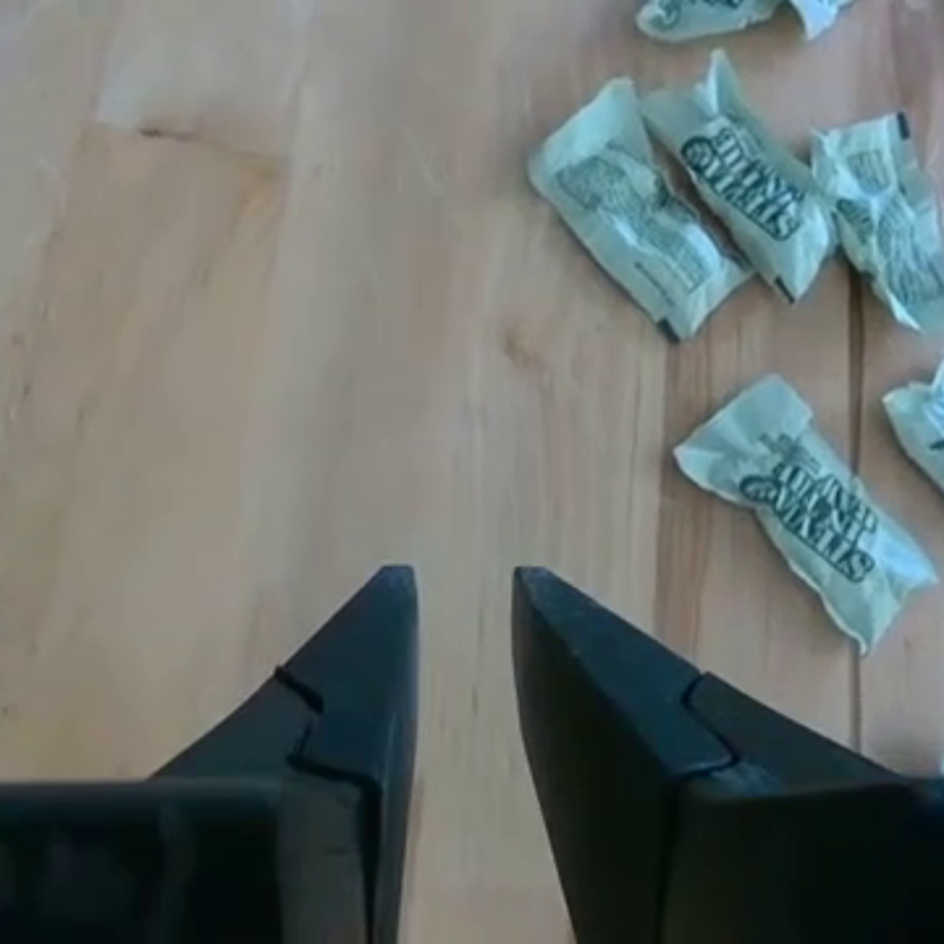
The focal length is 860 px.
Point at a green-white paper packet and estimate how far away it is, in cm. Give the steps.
Position in the image: (759, 457)
Edge pixels: (721, 413), (904, 598)
Apparent span = √((904 − 721)² + (598 − 413)²) = 260 px
True span ≈ 5.3 cm
Distance from the camera = focal length × true span ÷ apparent span = 860 × 5.3 ÷ 260 = 17.5 cm
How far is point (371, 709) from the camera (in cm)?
7.0
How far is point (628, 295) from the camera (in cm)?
18.9
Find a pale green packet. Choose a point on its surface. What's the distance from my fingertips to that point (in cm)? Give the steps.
Where the fingertips would meet: pixel (481, 615), depth ≈ 10.9 cm
Pale green packet: pixel (887, 208), depth ≈ 19.9 cm
Ahead = object depth − fingertip depth = 19.9 − 10.9 = 9.0 cm
Right of the fingertips ≈ 10.4 cm
Down from the fingertips ≈ -8.0 cm
Straight-line distance = √(ahead² + right² + down²) = √(9.0² + 10.4² + (-8.0)²) = 15.9 cm
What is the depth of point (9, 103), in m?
0.181
